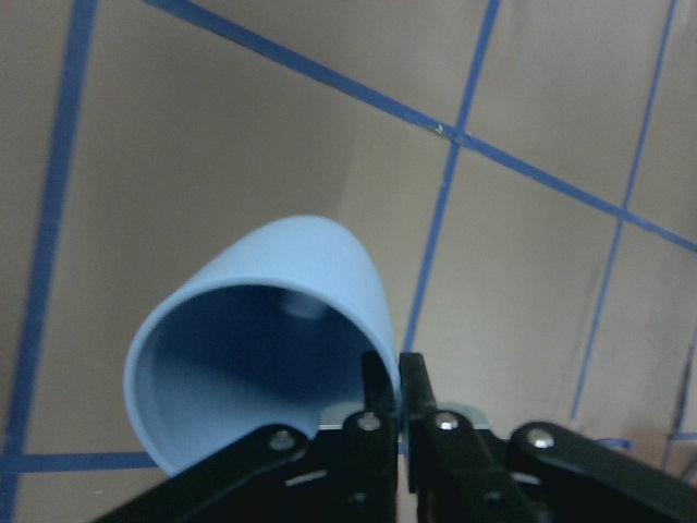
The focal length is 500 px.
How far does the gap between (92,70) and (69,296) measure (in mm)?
112

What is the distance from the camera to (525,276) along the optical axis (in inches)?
17.21

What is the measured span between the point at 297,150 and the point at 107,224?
0.119 meters

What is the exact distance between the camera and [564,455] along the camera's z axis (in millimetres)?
101

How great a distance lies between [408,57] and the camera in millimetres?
349

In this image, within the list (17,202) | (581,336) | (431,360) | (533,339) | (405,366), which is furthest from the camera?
(581,336)

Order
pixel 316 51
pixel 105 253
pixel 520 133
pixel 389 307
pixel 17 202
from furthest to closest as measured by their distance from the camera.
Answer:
pixel 520 133
pixel 389 307
pixel 316 51
pixel 105 253
pixel 17 202

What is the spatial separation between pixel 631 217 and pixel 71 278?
1.641 feet

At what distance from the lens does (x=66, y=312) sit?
0.249 meters

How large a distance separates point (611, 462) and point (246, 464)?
7.2 cm

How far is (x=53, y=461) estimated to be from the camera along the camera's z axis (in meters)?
0.258

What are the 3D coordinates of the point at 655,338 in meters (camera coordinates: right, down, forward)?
(0.335, 0.083, 0.557)

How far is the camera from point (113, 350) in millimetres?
268

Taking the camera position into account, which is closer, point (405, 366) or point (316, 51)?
point (405, 366)

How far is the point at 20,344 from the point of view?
24.3 centimetres

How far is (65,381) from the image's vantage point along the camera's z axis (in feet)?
0.840

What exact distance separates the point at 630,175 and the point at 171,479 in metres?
0.530

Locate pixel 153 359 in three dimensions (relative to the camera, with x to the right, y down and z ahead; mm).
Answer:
(-61, 29, 155)

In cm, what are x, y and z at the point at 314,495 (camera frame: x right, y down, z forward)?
(-0.7, 4.6, 10.1)

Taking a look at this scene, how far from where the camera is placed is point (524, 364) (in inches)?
17.58

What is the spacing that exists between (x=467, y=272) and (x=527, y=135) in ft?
0.421

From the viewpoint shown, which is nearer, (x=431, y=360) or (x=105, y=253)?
(x=105, y=253)

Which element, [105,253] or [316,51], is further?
[316,51]
